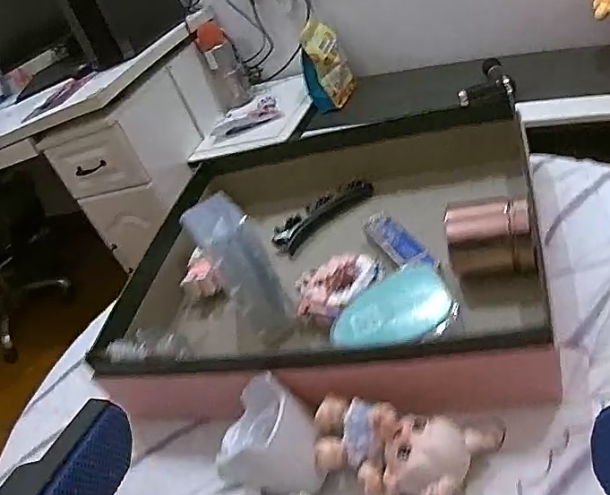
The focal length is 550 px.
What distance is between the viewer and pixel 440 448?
9.09 inches

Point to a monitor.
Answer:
[29, 14]

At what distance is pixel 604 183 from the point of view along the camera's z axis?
1.173 feet

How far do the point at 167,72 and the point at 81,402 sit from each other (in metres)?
1.142

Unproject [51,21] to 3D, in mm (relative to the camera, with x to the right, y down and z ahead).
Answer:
(-822, -711, 1528)

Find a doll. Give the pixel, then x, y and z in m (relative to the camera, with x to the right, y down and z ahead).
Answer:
(404,448), at (0.045, 0.094, 0.242)

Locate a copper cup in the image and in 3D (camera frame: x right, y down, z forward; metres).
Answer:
(488, 236), at (0.107, -0.006, 0.311)

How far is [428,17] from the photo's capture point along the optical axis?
1333 millimetres

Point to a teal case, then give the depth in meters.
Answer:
[390, 317], 0.292 meters

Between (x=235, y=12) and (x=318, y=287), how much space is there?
135.9cm

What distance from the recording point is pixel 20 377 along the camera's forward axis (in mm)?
1743

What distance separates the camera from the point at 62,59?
5.589ft

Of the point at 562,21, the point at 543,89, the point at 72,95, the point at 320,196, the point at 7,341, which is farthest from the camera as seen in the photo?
the point at 7,341

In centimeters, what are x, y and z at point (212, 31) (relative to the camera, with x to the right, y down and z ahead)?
(-26.5, -59.6, 144.2)

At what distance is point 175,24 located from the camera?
4.725 feet

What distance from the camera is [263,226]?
1.574ft

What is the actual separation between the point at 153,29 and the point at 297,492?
1.384 metres

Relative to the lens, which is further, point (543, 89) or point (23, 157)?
point (23, 157)

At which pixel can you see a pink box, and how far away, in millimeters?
(441, 382), 257 millimeters

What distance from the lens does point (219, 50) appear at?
1.472 metres

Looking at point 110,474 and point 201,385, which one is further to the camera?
point 201,385

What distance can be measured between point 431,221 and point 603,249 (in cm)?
13.1
